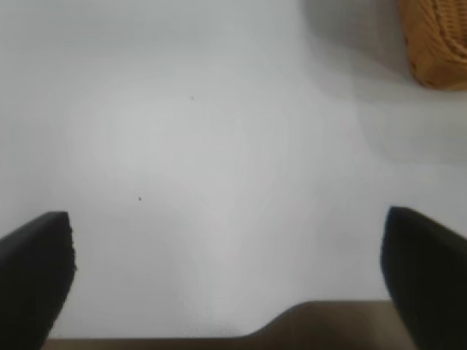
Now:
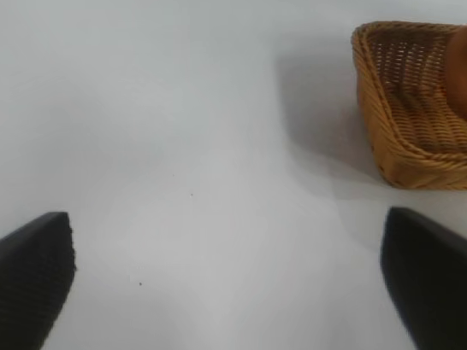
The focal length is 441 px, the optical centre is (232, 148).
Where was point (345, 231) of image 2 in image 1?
[365, 140]
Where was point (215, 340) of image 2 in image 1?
[220, 257]
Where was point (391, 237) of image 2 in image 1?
on the gripper
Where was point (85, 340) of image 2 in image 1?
[84, 257]
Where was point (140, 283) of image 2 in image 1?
[139, 198]
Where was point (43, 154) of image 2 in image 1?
[17, 45]
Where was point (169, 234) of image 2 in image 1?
[169, 143]
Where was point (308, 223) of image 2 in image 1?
[324, 130]
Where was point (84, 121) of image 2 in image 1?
[61, 2]
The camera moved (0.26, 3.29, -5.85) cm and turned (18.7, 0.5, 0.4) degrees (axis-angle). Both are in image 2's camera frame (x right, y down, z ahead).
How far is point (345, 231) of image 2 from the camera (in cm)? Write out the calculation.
In image 1: (365, 140)
Lens distortion: small
Corrected for the turn = (365, 140) rotated by (-18.7, -0.5, -0.4) degrees = (368, 287)
Parallax in y = 287 - 231 = 56 px
Pixels from centre = 287 - 148 = 139 px
Depth = (focal length · move down - pixels from centre · move ahead) / parallax = (441 · 3.29 - 139 · (-5.85)) / 56 = (1450.89 - (-813.15)) / 56 = 2264.04 / 56 = 40.4 cm
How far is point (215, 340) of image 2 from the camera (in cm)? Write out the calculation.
In image 1: (220, 257)
Lens distortion: small
Corrected for the turn = (220, 257) rotated by (-18.7, -0.5, -0.4) degrees = (215, 430)
Parallax in y = 430 - 340 = 90 px
Pixels from centre = 430 - 148 = 282 px
Depth = (focal length · move down - pixels from centre · move ahead) / parallax = (441 · 3.29 - 282 · (-5.85)) / 90 = (1450.89 - (-1649.7)) / 90 = 3100.59 / 90 = 34.5 cm
